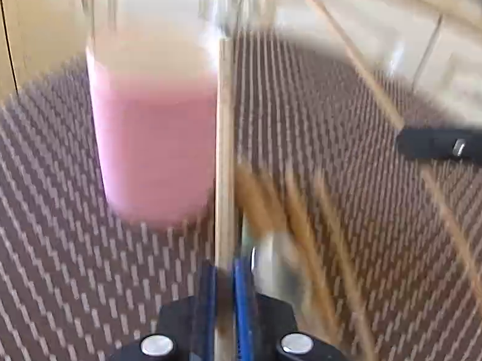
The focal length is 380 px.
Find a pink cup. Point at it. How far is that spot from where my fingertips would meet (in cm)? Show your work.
Where the fingertips would meet: pixel (221, 274), depth ≈ 13.1 cm
Pink cup: pixel (164, 141), depth ≈ 19.7 cm
Forward = object depth - fingertip depth = 19.7 - 13.1 = 6.6 cm
Right of the fingertips ≈ -3.0 cm
Down from the fingertips ≈ -5.3 cm
Total distance = sqrt(forward^2 + right^2 + down^2) = sqrt(6.6^2 + (-3.0)^2 + (-5.3)^2) = 9.0 cm
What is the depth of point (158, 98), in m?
0.180
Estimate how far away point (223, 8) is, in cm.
78.4
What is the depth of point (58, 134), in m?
0.284
